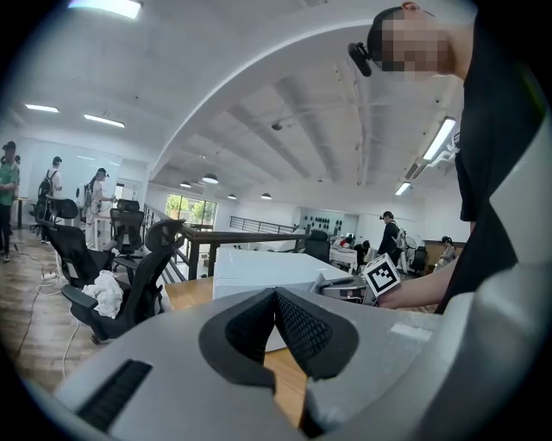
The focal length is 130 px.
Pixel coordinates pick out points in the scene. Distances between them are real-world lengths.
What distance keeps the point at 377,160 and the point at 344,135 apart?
4.859 feet

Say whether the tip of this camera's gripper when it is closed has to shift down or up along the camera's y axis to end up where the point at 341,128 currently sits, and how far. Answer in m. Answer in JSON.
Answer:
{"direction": "up", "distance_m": 2.231}

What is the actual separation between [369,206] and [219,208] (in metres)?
6.920

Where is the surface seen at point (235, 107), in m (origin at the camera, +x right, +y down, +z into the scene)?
(-0.955, -2.758, 2.515)

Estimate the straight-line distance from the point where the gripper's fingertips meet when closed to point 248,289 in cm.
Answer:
18.9

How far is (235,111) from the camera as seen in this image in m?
2.623

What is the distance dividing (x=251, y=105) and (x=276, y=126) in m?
1.178

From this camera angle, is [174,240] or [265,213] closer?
[174,240]

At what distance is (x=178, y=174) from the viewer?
5583 millimetres

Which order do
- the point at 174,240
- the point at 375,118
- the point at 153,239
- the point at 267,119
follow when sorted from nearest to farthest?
1. the point at 153,239
2. the point at 174,240
3. the point at 375,118
4. the point at 267,119

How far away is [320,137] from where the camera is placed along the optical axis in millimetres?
3074

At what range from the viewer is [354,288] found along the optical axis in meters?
0.272

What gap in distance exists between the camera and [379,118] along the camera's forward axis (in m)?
1.794

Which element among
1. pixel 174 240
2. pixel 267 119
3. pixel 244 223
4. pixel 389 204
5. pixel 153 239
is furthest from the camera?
pixel 244 223

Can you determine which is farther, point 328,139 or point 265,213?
point 265,213

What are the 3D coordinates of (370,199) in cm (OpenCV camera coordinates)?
(392.9, -85.4, 464.9)

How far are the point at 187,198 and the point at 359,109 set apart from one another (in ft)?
23.514

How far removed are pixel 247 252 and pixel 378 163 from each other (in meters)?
4.753

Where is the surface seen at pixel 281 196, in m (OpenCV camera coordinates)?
(0.307, -1.110, 6.131)

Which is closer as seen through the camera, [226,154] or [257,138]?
[257,138]

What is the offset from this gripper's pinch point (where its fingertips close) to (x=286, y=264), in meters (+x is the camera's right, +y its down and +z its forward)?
(0.034, 0.108, 0.343)

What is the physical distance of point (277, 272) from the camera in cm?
36.3

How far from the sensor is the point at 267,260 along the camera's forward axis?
46.6 cm

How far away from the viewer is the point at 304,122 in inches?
100.54

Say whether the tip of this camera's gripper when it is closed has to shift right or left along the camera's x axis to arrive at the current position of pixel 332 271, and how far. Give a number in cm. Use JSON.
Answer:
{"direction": "right", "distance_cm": 20.0}

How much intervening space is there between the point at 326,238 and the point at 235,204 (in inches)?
220.38

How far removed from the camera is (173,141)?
160.9 centimetres
